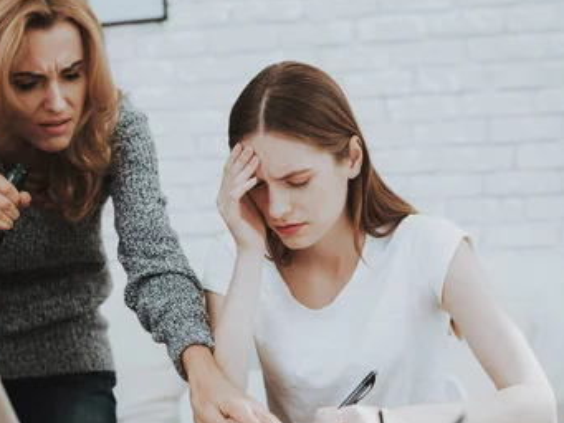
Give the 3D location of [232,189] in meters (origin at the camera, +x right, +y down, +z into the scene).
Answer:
(-0.08, -0.04, 1.74)

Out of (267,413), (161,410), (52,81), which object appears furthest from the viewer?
(161,410)

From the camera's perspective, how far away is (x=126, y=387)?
2810mm

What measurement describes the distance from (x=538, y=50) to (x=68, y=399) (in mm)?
1749

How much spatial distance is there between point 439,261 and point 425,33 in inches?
59.1

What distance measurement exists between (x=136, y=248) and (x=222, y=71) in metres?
1.55

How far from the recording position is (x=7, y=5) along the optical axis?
1649mm

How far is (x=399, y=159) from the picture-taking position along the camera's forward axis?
10.2 feet

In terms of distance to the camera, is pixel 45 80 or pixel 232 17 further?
pixel 232 17

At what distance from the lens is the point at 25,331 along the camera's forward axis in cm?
191

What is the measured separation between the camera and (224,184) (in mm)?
1761

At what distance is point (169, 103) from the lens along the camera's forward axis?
3203mm

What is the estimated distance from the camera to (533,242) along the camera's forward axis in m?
3.05

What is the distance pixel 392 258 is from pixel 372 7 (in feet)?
4.87

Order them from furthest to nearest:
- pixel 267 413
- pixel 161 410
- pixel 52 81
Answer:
pixel 161 410, pixel 52 81, pixel 267 413

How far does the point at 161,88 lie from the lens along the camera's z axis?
321 centimetres

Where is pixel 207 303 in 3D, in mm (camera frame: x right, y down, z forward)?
(-128, 158, 1823)

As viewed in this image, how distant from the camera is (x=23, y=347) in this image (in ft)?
6.28

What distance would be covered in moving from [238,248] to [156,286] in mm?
185

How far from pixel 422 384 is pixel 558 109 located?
148 cm

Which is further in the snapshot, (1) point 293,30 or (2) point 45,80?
(1) point 293,30

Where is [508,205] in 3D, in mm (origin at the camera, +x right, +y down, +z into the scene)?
(642, -16, 3050)

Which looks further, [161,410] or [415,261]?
[161,410]
